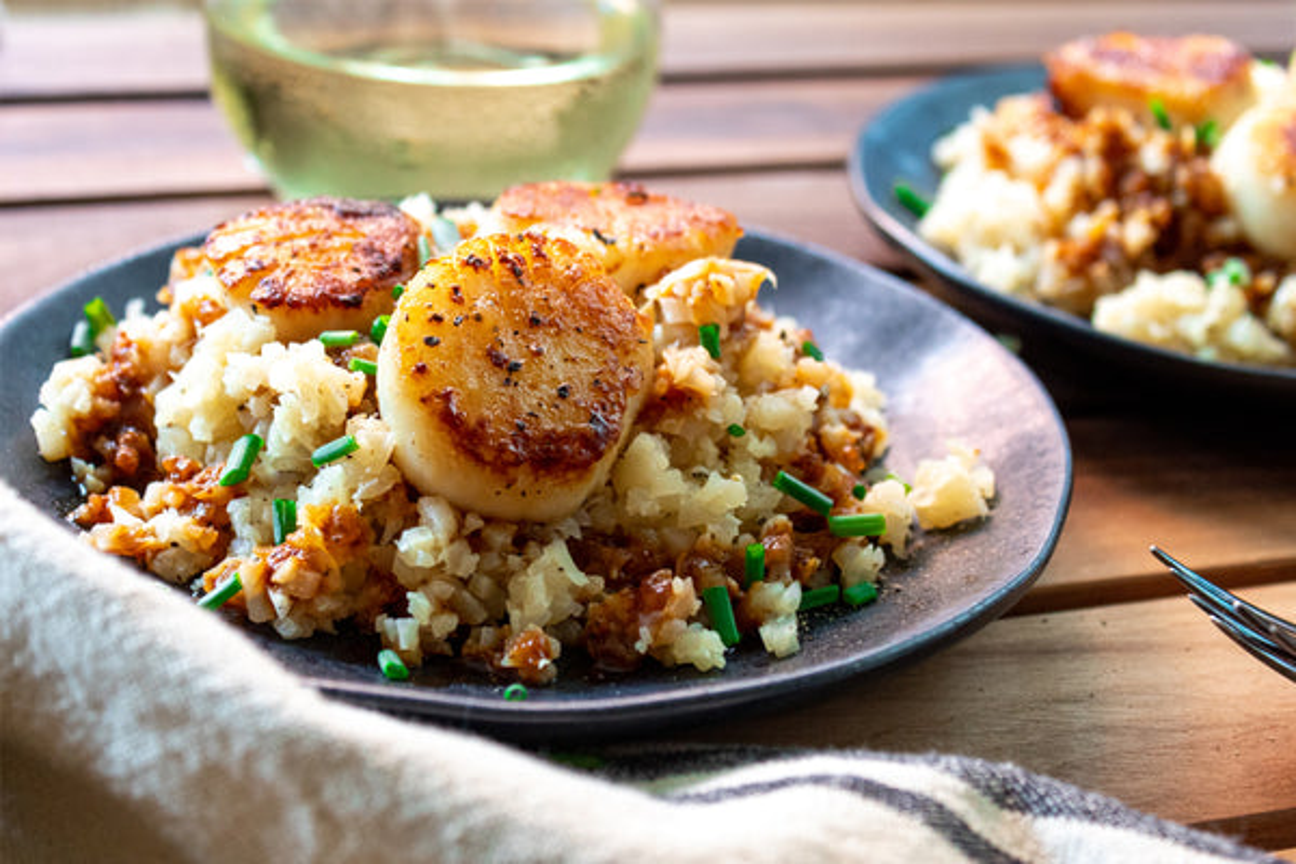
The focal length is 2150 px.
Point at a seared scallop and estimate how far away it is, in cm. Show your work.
Location: (513, 376)
Opposite edges: (476, 510), (551, 238)
Size in pixels = sqrt((551 - 476)^2 + (510 - 238)^2) = 282 px
True size: about 4.6 cm
Depth = focal length * true size / size in pixels = 2150 * 4.6 / 282 = 35.1 cm
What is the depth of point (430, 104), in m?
0.470
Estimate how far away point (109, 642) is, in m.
0.306
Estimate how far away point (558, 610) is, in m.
0.348
